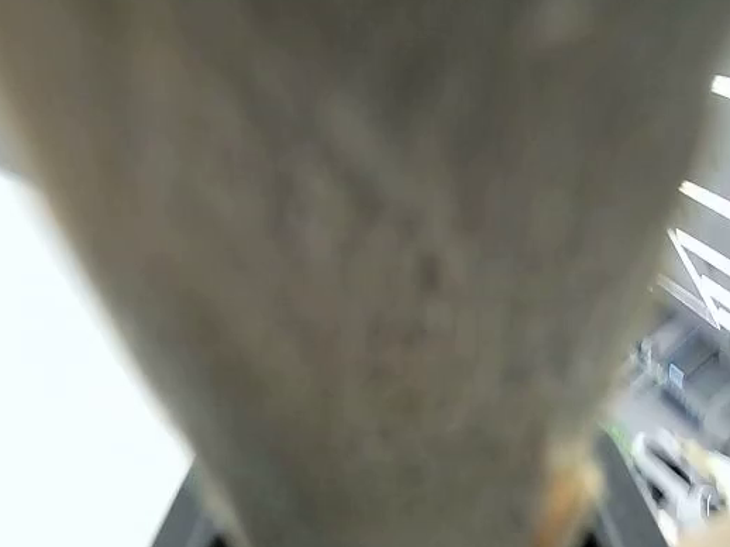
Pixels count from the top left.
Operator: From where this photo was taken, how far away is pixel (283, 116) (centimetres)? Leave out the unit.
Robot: 4
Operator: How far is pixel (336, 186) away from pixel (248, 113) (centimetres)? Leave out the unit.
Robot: 1
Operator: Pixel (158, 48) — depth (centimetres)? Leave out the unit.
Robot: 4
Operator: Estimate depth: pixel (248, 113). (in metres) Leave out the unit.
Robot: 0.04
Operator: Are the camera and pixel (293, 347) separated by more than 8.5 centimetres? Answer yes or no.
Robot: no
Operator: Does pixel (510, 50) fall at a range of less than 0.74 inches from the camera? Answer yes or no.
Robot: no
